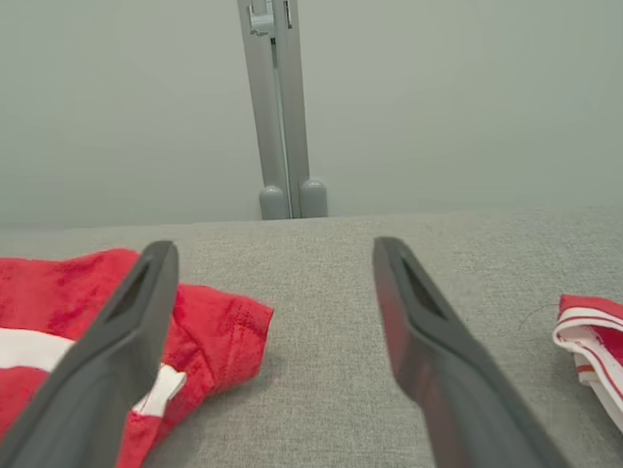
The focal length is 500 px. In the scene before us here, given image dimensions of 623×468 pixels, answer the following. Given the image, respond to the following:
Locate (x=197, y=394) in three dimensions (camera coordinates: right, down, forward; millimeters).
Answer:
(-56, 78, 240)

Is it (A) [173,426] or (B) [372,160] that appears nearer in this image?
(A) [173,426]

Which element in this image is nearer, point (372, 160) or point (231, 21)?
point (231, 21)

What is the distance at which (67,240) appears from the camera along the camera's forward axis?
0.429m

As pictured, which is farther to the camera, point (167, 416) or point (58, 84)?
point (58, 84)

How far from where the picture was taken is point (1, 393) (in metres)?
0.199

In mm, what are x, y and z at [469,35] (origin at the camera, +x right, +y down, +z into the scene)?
(198, -250, 637)

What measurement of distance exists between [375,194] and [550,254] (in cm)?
41.0

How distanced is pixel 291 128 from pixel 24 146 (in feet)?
1.304

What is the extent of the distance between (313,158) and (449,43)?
233 mm

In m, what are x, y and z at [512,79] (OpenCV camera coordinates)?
(0.260, -0.201, 0.664)

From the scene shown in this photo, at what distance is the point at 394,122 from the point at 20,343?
573mm

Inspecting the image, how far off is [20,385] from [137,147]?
0.544 meters

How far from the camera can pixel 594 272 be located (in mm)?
335

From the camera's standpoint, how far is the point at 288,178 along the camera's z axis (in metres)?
0.729

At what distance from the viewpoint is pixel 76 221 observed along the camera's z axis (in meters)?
0.751

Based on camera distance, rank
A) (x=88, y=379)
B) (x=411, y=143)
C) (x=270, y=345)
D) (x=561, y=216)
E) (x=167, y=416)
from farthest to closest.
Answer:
(x=411, y=143), (x=561, y=216), (x=270, y=345), (x=167, y=416), (x=88, y=379)

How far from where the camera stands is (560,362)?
0.271 metres

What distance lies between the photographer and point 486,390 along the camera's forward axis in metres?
0.077

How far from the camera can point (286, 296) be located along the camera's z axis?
1.059 ft

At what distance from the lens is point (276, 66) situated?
650 mm

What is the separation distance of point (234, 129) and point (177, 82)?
10.1 centimetres

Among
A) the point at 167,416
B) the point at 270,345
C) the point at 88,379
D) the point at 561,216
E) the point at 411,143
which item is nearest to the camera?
the point at 88,379
